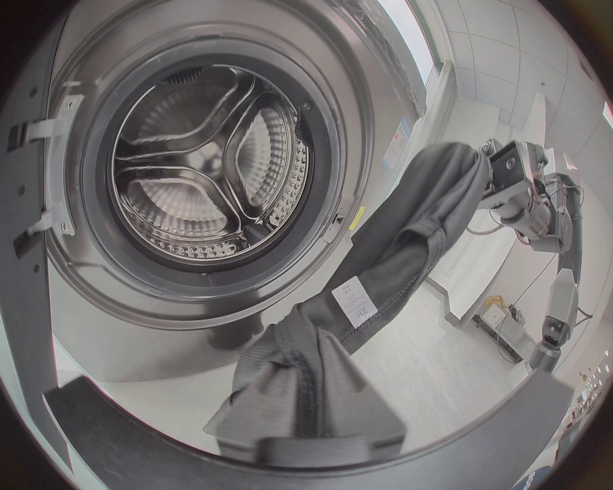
[request] Which one is farther, camera-wise: the drum at (204,172) or point (173,336)?
[reply] drum at (204,172)
[request] how far away is point (190,188) from the camera in this shot
(Unit: m) Number only.
[reply] 0.356
[request] What's the camera depth reading for point (420,330)? (Unit: m) Number only.
[reply] 0.910
[request] Depth to point (188,298), please. (Unit: m) Number only.
[reply] 0.195
[request] What depth does the camera see point (208,311) at? (Unit: m) Number only.
[reply] 0.231
[request] Between point (173,336) and point (307,121), how far is it? (Unit: m) Number only.
[reply] 0.390
